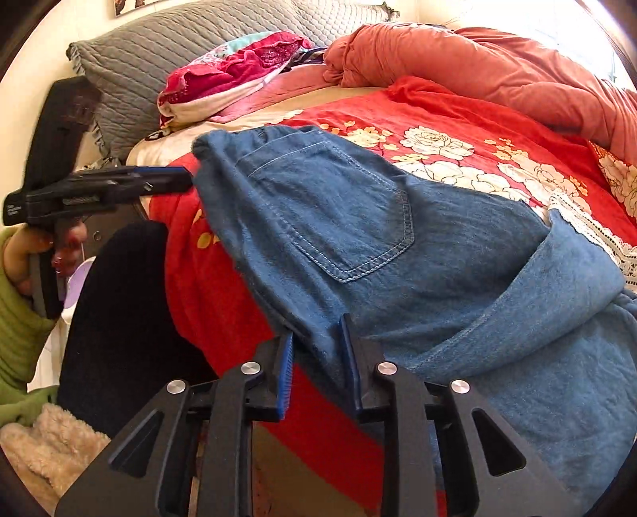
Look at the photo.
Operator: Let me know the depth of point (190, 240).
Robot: 20.2 centimetres
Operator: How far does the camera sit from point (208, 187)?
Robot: 15.2 centimetres
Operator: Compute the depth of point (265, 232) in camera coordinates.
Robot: 13.7 centimetres
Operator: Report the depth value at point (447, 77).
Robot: 41.6 centimetres
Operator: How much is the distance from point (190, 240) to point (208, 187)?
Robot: 7.1 centimetres
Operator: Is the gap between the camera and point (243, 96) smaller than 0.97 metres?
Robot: yep
